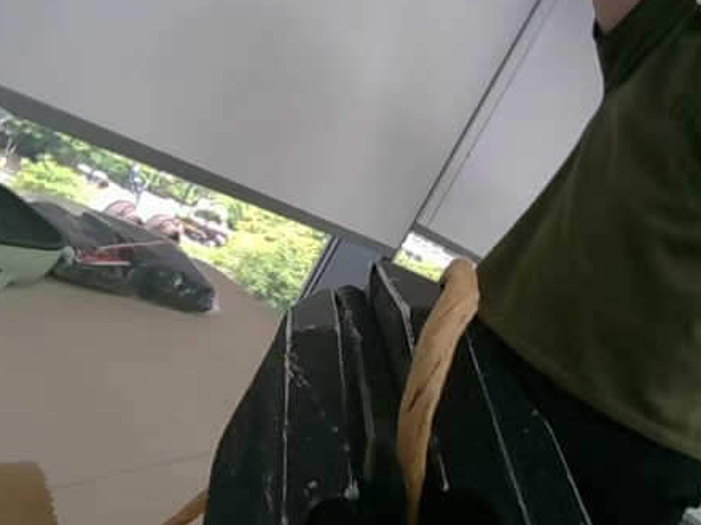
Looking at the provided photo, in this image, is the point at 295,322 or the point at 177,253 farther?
the point at 177,253

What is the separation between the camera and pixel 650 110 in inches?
34.92

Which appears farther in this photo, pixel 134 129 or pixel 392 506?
pixel 134 129

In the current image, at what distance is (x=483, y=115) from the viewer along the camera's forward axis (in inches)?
59.00

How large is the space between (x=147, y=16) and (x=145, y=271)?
0.372m

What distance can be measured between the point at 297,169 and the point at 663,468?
73.9 cm

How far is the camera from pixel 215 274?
2.793 ft

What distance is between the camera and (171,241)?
69.9 centimetres

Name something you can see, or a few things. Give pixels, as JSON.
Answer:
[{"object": "cord handle", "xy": [435, 357]}]

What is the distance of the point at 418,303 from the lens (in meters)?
0.075

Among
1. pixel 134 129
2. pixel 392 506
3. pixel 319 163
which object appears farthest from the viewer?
pixel 319 163

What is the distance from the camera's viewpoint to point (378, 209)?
1387mm

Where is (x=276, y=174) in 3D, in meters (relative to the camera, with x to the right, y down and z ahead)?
(-0.131, -0.157, 1.108)

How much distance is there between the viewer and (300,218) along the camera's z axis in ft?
4.004

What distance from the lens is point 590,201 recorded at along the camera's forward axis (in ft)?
3.030

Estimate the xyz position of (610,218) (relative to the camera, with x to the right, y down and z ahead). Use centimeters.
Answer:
(36.3, -6.2, 90.7)

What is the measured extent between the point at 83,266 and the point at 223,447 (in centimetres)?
53.8

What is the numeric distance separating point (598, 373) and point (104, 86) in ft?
2.527
